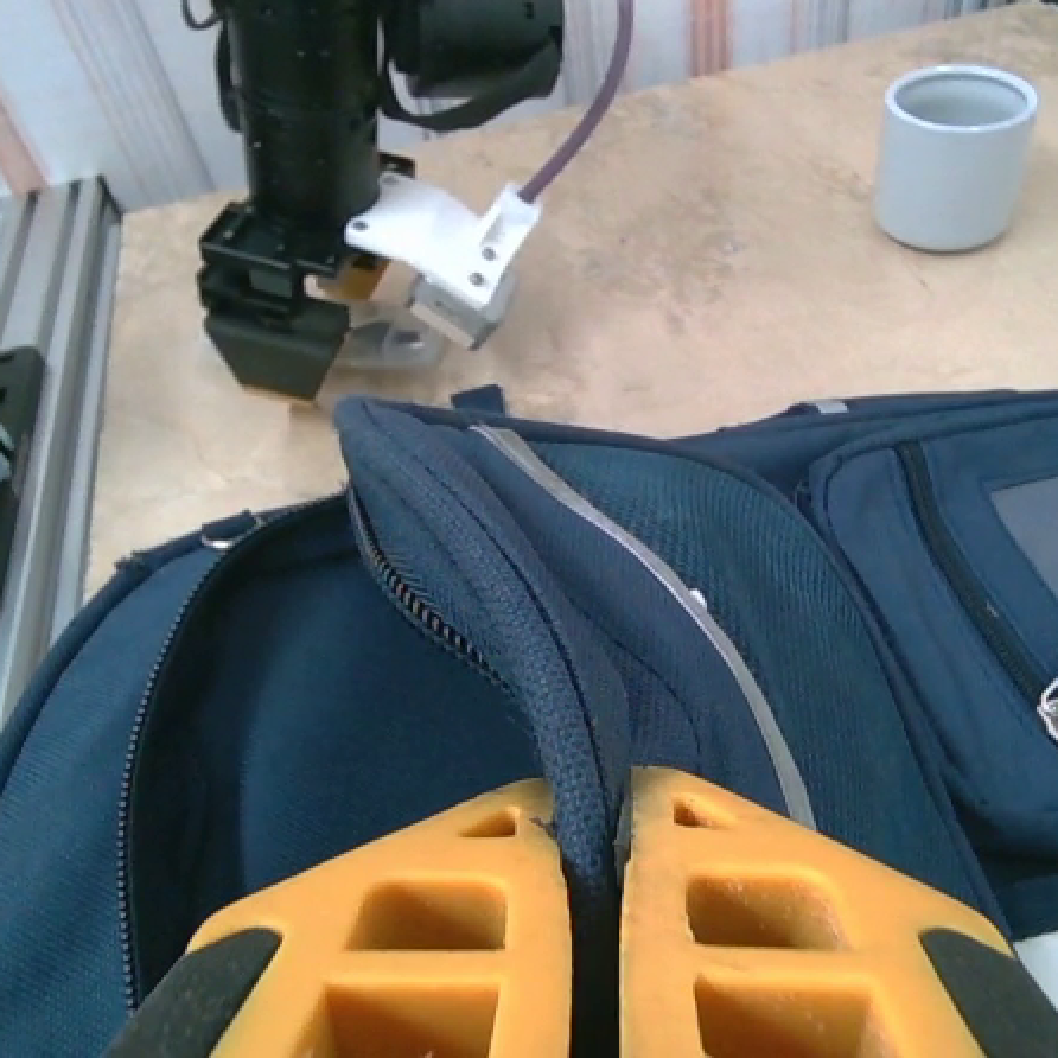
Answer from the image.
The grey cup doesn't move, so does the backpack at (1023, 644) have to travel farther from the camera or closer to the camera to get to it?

farther

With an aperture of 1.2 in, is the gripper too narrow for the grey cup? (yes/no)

yes

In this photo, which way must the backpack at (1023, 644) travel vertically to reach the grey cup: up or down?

up

